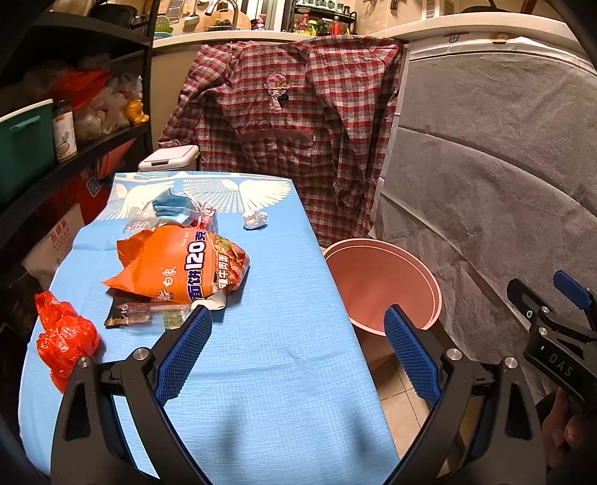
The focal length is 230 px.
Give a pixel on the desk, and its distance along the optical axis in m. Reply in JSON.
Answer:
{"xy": [284, 392], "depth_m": 0.179}

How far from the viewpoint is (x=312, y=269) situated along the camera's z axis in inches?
12.63

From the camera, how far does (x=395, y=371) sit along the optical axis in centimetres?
50.6

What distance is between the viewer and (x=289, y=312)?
0.837ft

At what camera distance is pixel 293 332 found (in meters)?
0.234

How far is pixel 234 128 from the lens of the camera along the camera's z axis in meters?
0.769

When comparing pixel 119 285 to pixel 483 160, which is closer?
pixel 119 285

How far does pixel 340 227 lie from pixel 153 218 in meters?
0.654

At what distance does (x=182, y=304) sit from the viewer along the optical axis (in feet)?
0.741

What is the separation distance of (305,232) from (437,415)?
1.191ft

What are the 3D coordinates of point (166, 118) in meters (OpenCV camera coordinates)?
(-0.534, -0.506, 0.716)

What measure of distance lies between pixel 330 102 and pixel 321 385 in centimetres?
65.9

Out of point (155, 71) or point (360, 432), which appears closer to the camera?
point (360, 432)

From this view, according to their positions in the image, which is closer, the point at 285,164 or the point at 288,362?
the point at 288,362

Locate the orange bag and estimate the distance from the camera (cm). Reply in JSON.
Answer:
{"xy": [175, 265], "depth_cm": 24.4}

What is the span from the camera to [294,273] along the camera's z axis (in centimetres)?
31.0

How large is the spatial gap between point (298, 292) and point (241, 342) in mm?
97

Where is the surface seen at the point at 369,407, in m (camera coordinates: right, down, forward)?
(0.066, 0.154, 0.167)

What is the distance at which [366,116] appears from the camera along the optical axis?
20.83 inches
